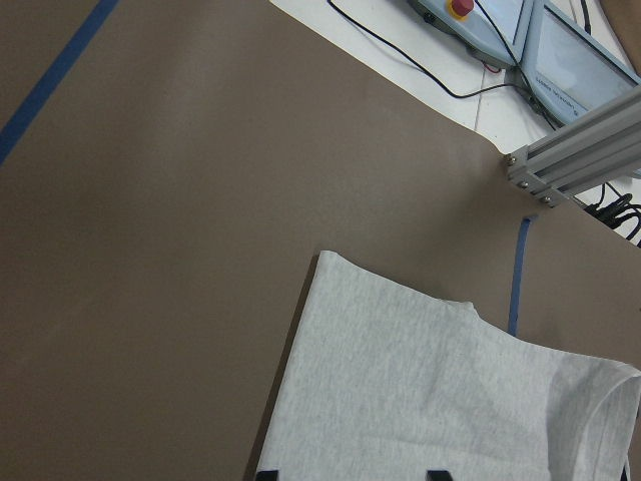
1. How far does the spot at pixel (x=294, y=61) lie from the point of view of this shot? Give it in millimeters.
~388 millimeters
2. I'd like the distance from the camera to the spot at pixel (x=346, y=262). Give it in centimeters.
~34.6 centimeters
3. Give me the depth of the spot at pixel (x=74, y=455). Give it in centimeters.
~24.0 centimeters
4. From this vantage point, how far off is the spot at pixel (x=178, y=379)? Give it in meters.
~0.274 meters
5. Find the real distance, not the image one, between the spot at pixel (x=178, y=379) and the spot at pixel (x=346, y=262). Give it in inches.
~5.6 inches
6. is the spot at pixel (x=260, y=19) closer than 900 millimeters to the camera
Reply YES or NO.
YES
